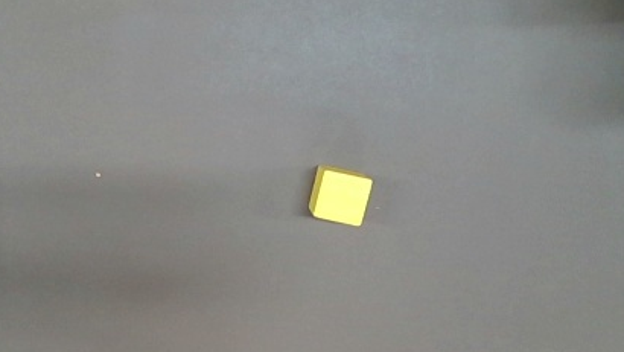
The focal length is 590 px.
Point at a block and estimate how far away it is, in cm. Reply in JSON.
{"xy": [341, 192], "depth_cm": 59.0}
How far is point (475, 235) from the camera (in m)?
0.647
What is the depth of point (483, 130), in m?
0.621
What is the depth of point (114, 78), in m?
0.618
